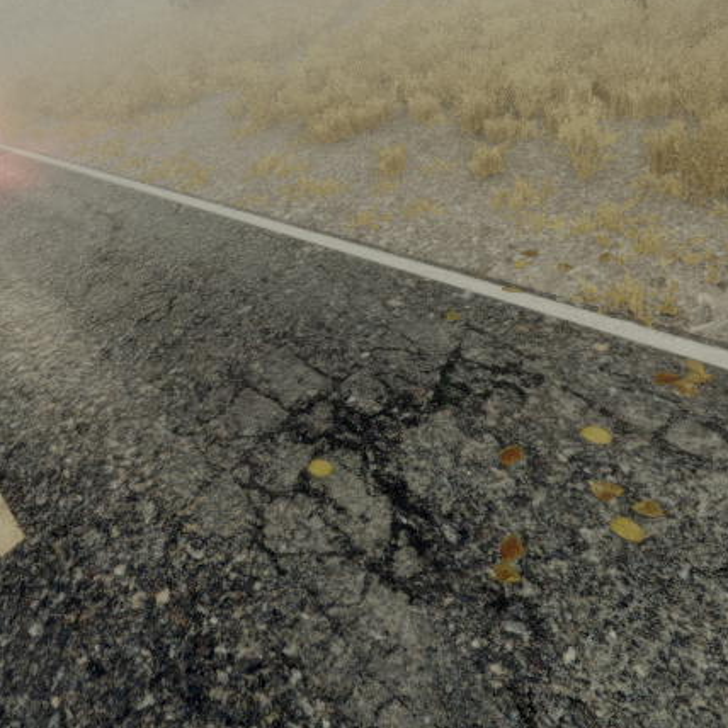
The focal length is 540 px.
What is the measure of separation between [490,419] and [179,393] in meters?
2.34

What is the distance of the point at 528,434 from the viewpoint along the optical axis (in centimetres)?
332

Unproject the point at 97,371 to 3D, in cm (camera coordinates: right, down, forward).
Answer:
(-235, 6, 464)

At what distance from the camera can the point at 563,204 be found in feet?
17.2

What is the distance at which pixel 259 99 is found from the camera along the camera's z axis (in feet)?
28.3

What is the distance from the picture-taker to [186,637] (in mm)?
2857

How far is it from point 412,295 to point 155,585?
9.20ft

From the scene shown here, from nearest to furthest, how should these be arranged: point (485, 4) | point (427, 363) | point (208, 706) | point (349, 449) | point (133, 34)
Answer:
point (208, 706) → point (349, 449) → point (427, 363) → point (485, 4) → point (133, 34)

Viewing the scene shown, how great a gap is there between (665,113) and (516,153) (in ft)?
5.42

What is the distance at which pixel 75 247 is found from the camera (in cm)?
668

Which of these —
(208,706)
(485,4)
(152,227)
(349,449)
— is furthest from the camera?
(485,4)

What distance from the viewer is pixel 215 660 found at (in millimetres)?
2748

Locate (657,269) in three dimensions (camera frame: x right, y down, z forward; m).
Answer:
(2.26, -0.75, 4.36)

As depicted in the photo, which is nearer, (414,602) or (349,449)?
(414,602)

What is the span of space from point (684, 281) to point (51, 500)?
15.8ft

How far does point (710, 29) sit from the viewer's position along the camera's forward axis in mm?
7328

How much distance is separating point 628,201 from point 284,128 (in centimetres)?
572

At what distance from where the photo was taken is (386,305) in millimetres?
4492

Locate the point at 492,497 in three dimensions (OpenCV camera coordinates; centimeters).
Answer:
(68, 71, 307)

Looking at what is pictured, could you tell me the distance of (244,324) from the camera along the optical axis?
470cm

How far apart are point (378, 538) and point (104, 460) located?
6.99 feet

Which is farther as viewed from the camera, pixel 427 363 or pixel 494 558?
pixel 427 363

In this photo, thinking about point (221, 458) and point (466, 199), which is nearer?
point (221, 458)
